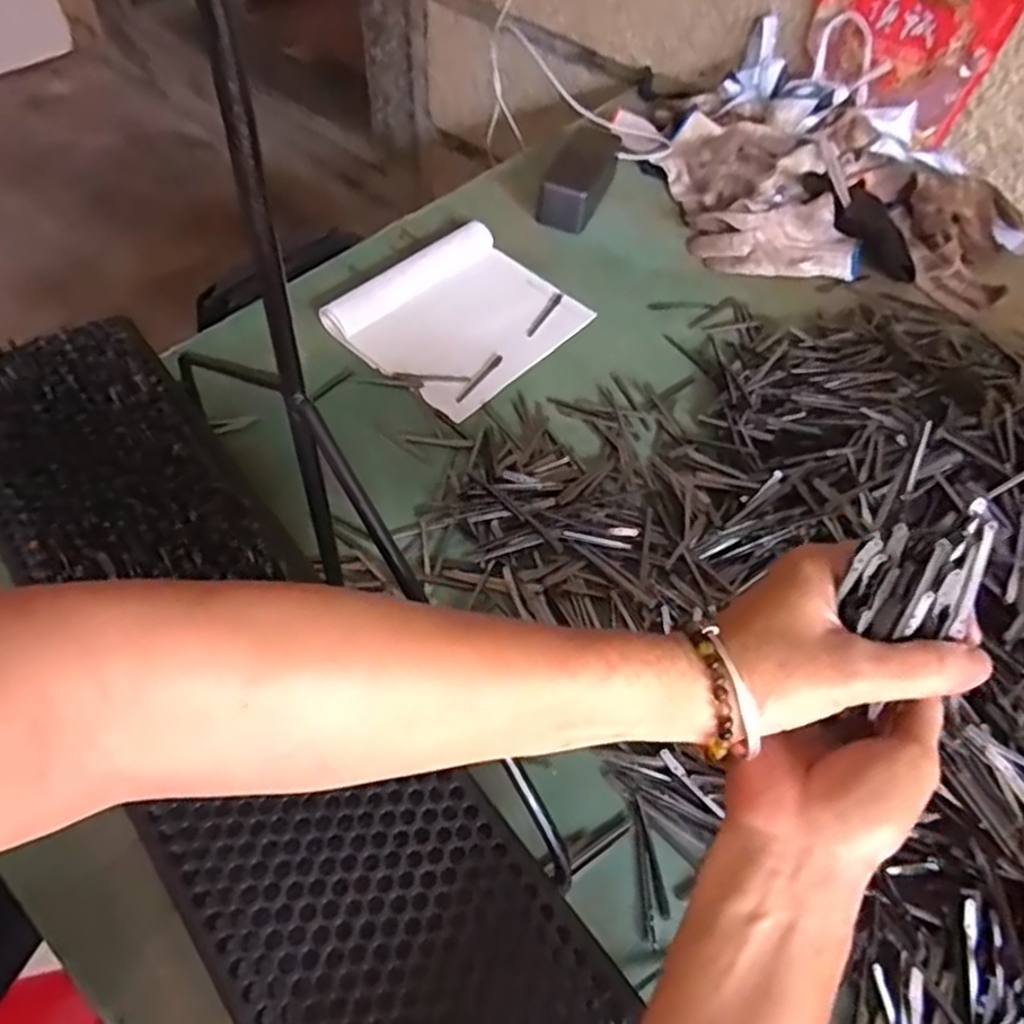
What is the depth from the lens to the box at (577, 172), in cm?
79.2
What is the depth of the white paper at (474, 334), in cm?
66.1
